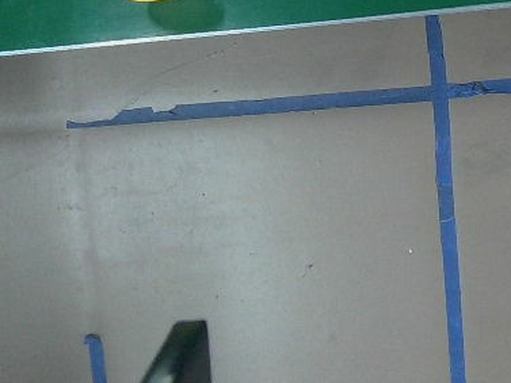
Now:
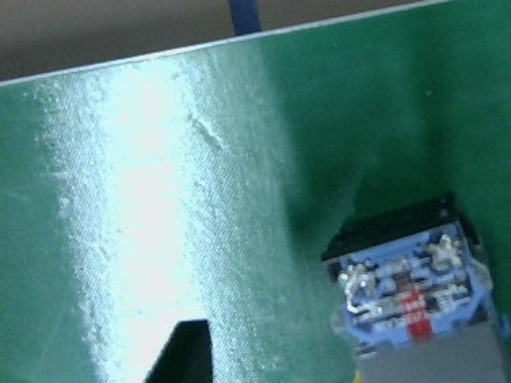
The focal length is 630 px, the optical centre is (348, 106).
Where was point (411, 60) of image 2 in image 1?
out of view
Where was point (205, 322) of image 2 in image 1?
on the gripper
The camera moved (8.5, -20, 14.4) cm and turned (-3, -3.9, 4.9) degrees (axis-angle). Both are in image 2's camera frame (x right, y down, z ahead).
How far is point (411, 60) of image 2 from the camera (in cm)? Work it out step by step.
Match in image 1: out of view, so can't triangulate
Depth by eye ~ 15.9 cm
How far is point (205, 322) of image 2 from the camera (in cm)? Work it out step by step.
Match in image 1: it moves with the camera, so can't triangulate
Depth by eye ~ 14.3 cm
